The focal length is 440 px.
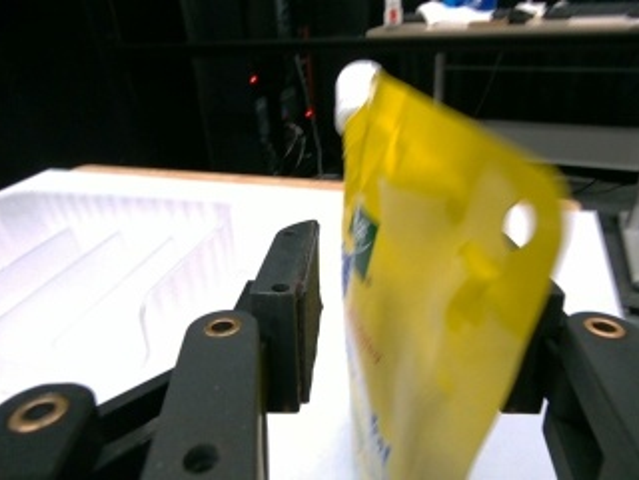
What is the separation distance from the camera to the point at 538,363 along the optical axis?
76 millimetres

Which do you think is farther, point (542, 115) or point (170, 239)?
point (542, 115)

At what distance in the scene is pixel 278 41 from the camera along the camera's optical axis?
1.232m

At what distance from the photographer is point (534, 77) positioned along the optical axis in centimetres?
158.1

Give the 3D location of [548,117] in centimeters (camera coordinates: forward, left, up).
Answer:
(161.1, -88.2, 47.4)

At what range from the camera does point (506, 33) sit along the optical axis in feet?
3.252

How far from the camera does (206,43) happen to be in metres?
1.310

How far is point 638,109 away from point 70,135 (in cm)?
192.5

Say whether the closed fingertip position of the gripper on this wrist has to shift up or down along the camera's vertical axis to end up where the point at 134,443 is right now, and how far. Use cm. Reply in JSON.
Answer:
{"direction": "down", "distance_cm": 2.3}

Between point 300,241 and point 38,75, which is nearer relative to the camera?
point 300,241

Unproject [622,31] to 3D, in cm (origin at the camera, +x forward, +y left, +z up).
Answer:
(90.0, -66.2, 45.7)

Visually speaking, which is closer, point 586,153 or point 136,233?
point 136,233

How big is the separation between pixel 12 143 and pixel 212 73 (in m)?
0.652

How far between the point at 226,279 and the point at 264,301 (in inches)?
9.98

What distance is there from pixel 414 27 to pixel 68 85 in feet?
3.622

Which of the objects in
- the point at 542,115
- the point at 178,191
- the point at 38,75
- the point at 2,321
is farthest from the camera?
the point at 542,115

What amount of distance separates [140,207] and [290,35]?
6.313 feet

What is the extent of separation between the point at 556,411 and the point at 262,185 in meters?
0.531

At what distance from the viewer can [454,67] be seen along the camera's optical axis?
5.278 feet

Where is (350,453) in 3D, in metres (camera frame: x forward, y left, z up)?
(0.243, -0.018, -0.120)

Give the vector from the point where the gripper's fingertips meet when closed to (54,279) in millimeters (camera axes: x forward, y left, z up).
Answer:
(208, 203, -21)

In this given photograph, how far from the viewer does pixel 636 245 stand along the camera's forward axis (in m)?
1.403

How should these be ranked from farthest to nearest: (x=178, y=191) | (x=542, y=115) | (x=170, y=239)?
(x=542, y=115)
(x=178, y=191)
(x=170, y=239)

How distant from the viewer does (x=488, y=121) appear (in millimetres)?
1659

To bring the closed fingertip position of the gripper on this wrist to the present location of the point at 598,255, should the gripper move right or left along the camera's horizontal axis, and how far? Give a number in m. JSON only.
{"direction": "right", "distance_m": 0.230}

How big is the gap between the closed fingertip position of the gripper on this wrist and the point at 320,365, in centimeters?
20.7

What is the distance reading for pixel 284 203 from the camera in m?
0.529
